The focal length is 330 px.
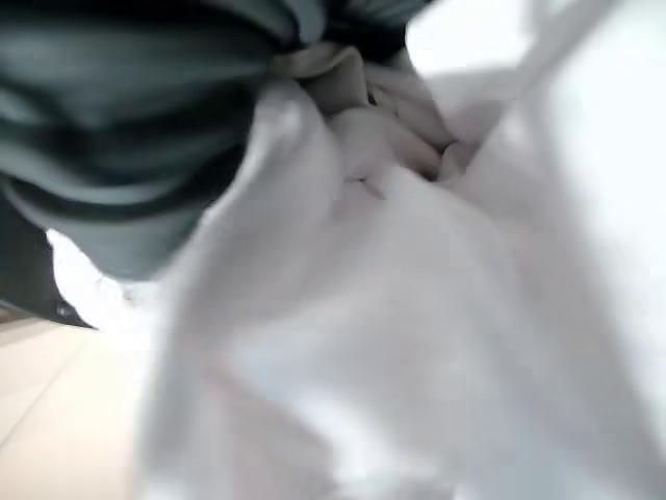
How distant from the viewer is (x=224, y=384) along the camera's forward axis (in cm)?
7.7

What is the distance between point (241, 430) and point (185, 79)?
75 mm

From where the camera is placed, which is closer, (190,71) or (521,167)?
(190,71)

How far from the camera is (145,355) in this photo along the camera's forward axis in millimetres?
73

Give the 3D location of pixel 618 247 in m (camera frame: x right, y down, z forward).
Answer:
(0.067, -0.004, 0.073)

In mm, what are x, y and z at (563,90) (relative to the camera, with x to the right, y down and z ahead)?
(57, -41, 76)

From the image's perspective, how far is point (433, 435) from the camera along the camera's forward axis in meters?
0.072

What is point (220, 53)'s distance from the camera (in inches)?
2.43

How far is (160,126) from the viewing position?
6.6 cm

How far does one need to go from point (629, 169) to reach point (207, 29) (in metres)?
0.091

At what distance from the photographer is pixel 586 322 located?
0.256 ft

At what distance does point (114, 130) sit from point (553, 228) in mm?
102

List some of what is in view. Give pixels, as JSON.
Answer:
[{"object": "white cloth", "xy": [437, 293]}]

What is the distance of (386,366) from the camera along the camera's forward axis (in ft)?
0.252

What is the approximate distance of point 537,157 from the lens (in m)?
0.082

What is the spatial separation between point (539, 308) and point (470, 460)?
4.1 cm
